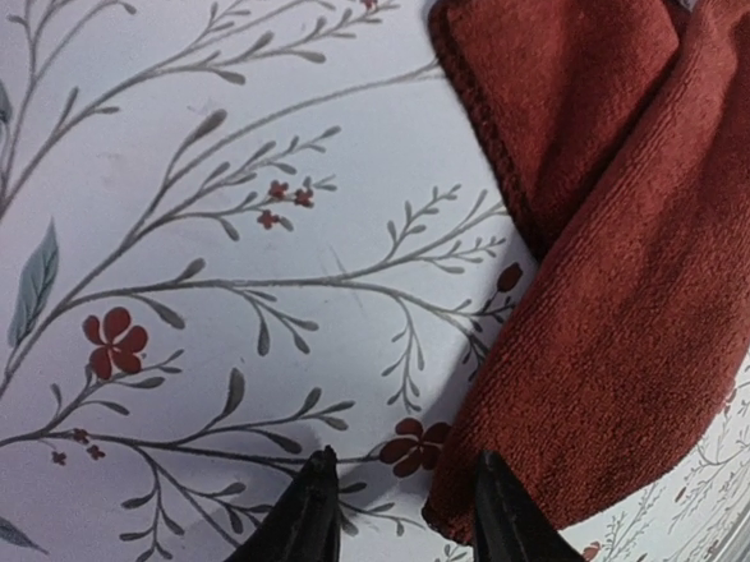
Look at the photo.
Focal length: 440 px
end effector to the towel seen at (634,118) axial (m) = 0.045
sideways alignment to the towel (m) = right by 0.061
